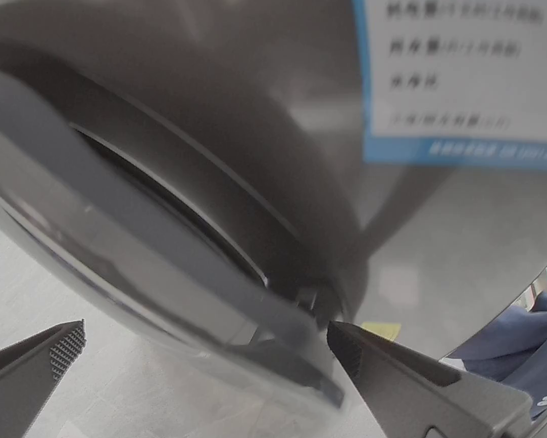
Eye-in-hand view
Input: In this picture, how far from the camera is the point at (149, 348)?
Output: Close to 24.5 in.
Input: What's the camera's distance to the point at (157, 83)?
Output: 2.3 in or so.
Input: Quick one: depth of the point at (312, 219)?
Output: Maybe 3.3 in.
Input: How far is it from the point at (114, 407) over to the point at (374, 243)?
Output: roughly 30.2 in
